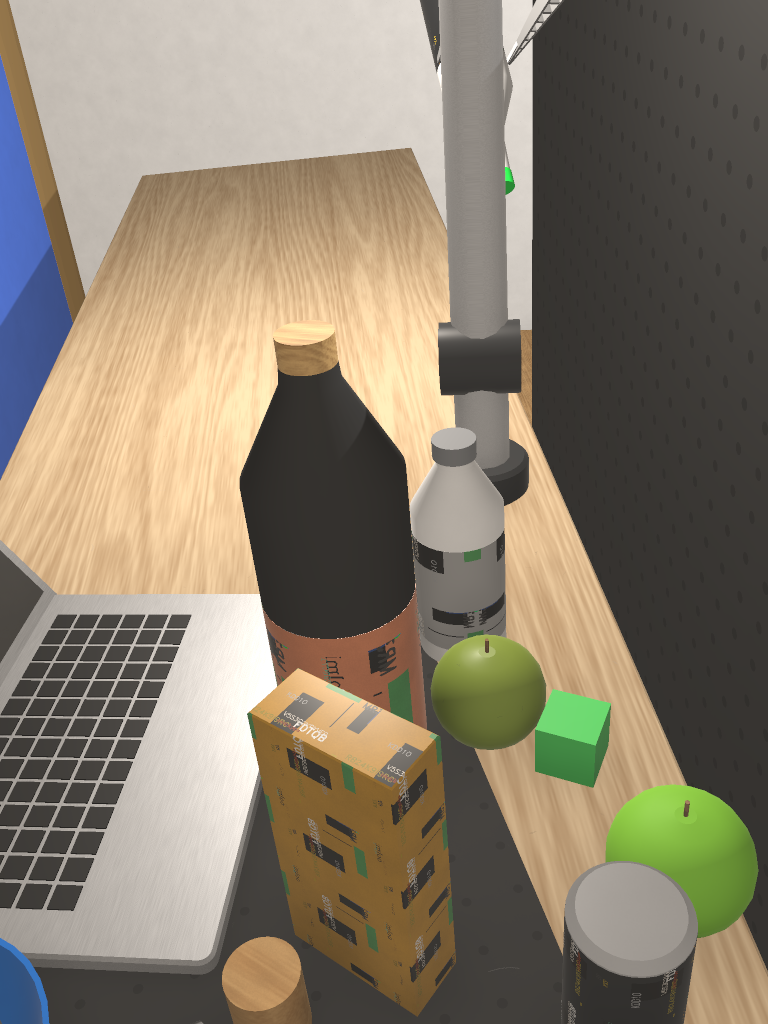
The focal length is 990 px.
Tell me the distance from the viewpoint to the block located at (x=572, y=737). Answer: About 24.2 inches.
Tell me the distance from the viewpoint to point (x=223, y=718). Answer: About 27.0 inches.
Tell me the distance from the viewpoint to point (x=221, y=539). Answer: About 35.3 inches.
Tell me the distance from the viewpoint to the bottle located at (x=333, y=532). Answer: About 19.3 inches.
Tell me the distance from the viewpoint to the laptop located at (x=125, y=771). Answer: About 25.6 inches.
